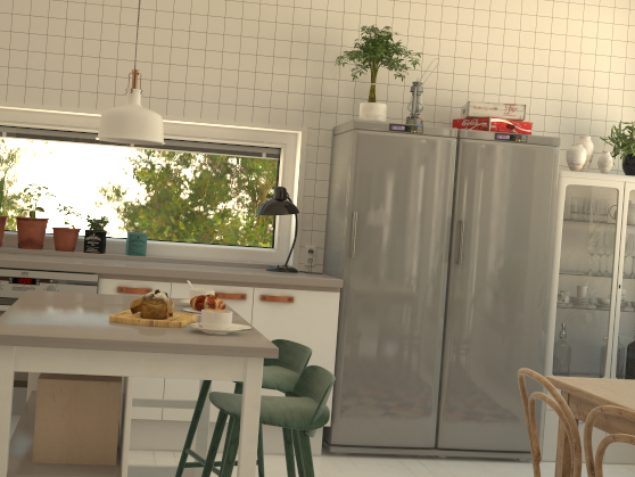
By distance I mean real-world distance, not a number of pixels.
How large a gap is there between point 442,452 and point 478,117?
71.1 inches

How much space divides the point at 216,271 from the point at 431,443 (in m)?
1.47

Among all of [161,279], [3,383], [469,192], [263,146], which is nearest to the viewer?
[3,383]

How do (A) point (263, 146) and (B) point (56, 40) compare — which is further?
(A) point (263, 146)

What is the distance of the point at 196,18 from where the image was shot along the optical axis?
5574mm

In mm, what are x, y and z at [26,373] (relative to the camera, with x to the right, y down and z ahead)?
(-1423, 663, 4883)

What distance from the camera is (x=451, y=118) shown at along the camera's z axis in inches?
232

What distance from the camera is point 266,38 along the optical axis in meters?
5.66

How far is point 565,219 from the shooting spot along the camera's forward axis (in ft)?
18.2

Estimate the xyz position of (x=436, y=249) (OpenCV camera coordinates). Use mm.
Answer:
(625, 60, 5354)

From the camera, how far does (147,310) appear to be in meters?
3.11

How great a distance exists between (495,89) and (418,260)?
1.26 meters

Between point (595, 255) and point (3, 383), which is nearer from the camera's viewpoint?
point (3, 383)

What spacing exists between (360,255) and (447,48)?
143cm

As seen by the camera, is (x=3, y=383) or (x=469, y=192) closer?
(x=3, y=383)

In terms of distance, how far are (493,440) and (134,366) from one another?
313 centimetres

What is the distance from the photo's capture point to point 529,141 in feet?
17.9

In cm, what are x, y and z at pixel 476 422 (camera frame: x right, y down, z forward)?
(84, 98, 542)

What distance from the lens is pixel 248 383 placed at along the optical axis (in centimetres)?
281

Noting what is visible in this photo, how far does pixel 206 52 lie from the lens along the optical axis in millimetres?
5591

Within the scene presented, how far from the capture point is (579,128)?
6048mm

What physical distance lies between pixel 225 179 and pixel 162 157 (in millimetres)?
386

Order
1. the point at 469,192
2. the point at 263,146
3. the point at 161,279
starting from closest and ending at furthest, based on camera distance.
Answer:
the point at 161,279 → the point at 469,192 → the point at 263,146
